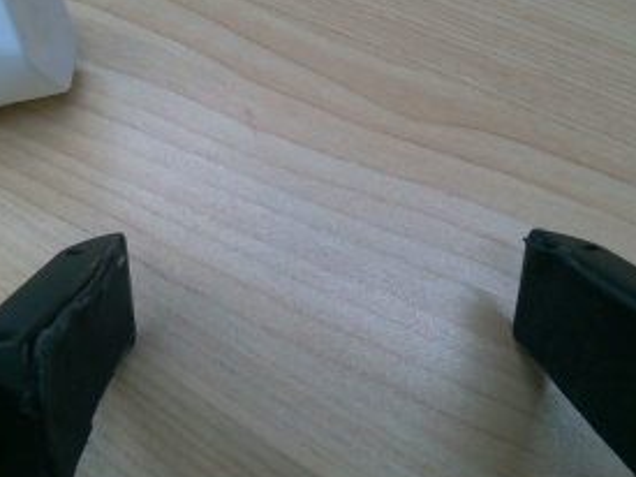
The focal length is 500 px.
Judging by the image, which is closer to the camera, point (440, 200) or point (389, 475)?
point (389, 475)

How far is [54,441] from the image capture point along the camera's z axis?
0.060 metres

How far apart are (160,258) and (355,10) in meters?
0.096

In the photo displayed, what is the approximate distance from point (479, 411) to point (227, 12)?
126 millimetres

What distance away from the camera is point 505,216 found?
0.401 ft

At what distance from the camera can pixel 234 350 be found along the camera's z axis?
10.3 centimetres

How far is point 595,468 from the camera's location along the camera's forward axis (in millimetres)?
99

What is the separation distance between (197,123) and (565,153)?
95mm

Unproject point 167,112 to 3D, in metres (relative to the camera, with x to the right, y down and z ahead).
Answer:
(-0.040, -0.033, 0.129)

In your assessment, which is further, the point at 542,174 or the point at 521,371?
the point at 542,174

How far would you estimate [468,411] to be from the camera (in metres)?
0.102

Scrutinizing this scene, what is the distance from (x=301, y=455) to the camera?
0.313 feet

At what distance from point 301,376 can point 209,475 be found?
25 mm

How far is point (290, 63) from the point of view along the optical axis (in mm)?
139

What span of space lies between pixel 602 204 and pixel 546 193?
13 mm

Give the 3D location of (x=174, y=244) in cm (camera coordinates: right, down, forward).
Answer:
(-3.3, 0.1, 11.2)

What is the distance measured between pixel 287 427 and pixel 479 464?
37 millimetres

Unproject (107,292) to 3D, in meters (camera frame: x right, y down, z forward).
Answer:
(-0.033, 0.008, 0.076)

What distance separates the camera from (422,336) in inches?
4.23

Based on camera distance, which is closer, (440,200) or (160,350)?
(160,350)

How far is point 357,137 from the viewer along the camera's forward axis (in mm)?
130
